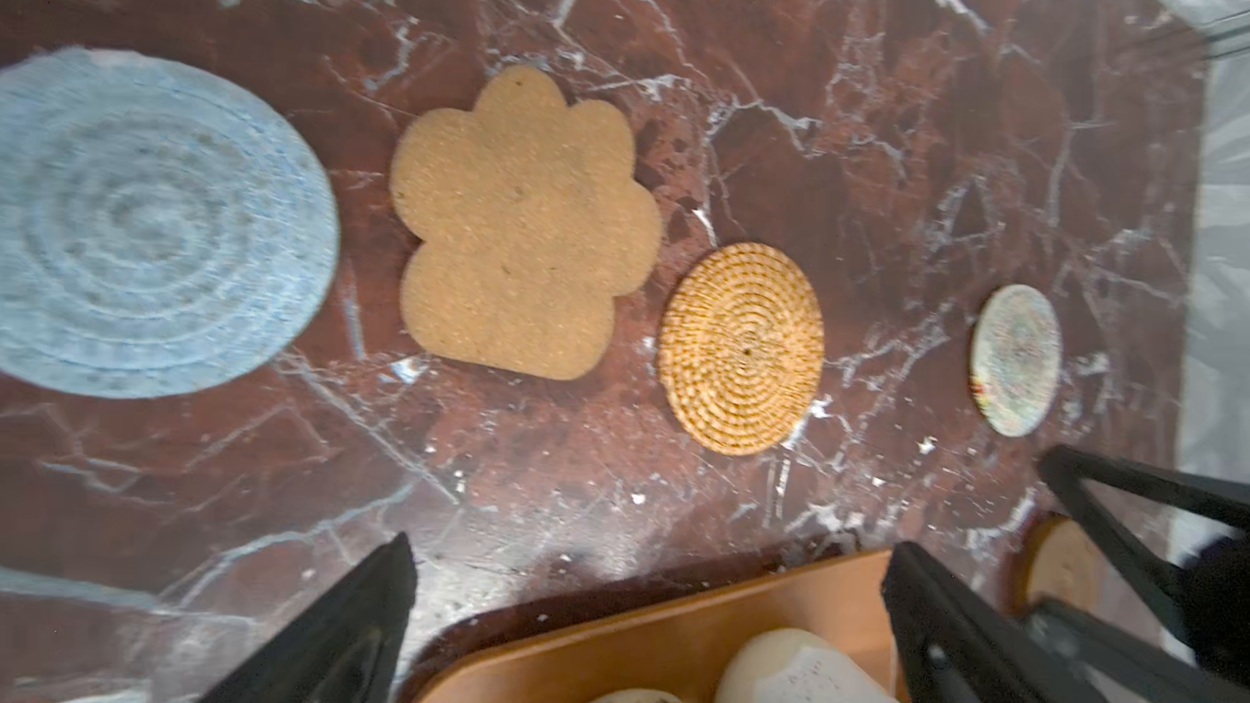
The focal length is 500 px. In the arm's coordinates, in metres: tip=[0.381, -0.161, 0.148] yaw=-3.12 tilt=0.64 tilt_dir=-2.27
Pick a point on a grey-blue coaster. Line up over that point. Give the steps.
Grey-blue coaster: at (144, 210)
Where the gripper would land: (504, 413)
Offset right in the image: about -0.116 m
Offset up in the image: about 0.077 m
Image right, in the arm's axes = (cos(yaw), sin(yaw)) = (cos(-3.12), sin(-3.12)) = (-1.000, -0.022)
Image up, in the arm's axes = (-sin(yaw), cos(yaw)) = (0.022, -1.000)
Move = offset right * image right + offset up * image up = -0.116 * (-1.000, -0.022) + 0.077 * (0.022, -1.000) = (0.118, -0.074) m
Target = tip + move = (0.381, -0.161) + (0.118, -0.074) = (0.499, -0.235) m
Length of the move = sqrt(0.118^2 + (-0.074)^2) = 0.139 m
Already lined up (within 0.02 m)? 0.139 >= 0.02, so no
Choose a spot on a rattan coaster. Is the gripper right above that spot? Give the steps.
Rattan coaster: at (740, 329)
Where the gripper would land: (504, 413)
Offset right in the image: about 0.122 m
Offset up in the image: about 0.031 m
Image right, in the arm's axes = (cos(yaw), sin(yaw)) = (cos(-3.12), sin(-3.12)) = (-1.000, -0.022)
Image up, in the arm's axes = (-sin(yaw), cos(yaw)) = (0.022, -1.000)
Move = offset right * image right + offset up * image up = 0.122 * (-1.000, -0.022) + 0.031 * (0.022, -1.000) = (-0.121, -0.034) m
Target = tip + move = (0.381, -0.161) + (-0.121, -0.034) = (0.260, -0.195) m
Length of the move = sqrt((-0.121)^2 + (-0.034)^2) = 0.126 m
Lined up (within 0.02 m)? 0.126 >= 0.02, so no
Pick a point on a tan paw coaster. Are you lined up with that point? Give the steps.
Tan paw coaster: at (530, 215)
Where the gripper would land: (504, 413)
Offset right in the image: about 0.009 m
Offset up in the image: about 0.081 m
Image right, in the arm's axes = (cos(yaw), sin(yaw)) = (cos(-3.12), sin(-3.12)) = (-1.000, -0.022)
Image up, in the arm's axes = (-sin(yaw), cos(yaw)) = (0.022, -1.000)
Move = offset right * image right + offset up * image up = 0.009 * (-1.000, -0.022) + 0.081 * (0.022, -1.000) = (-0.007, -0.081) m
Target = tip + move = (0.381, -0.161) + (-0.007, -0.081) = (0.374, -0.242) m
Length of the move = sqrt((-0.007)^2 + (-0.081)^2) = 0.081 m
Lined up (within 0.02 m)? 0.081 >= 0.02, so no
